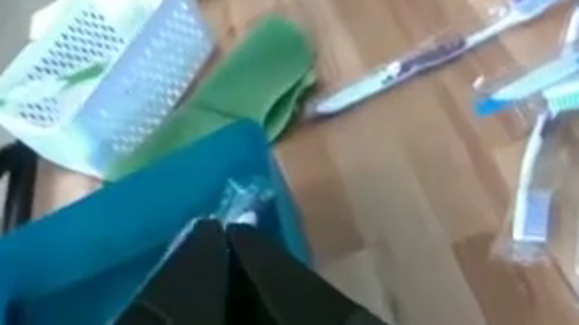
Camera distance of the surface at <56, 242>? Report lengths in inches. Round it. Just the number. 18
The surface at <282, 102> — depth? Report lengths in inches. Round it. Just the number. 20
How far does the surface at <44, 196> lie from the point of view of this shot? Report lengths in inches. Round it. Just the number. 23
